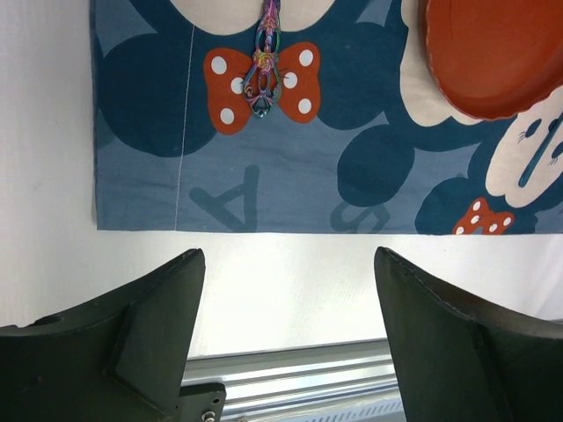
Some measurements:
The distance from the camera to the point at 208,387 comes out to 340 mm.
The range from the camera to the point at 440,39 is 239 mm.
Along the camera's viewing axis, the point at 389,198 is 302 mm out.
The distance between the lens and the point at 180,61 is 196 mm.
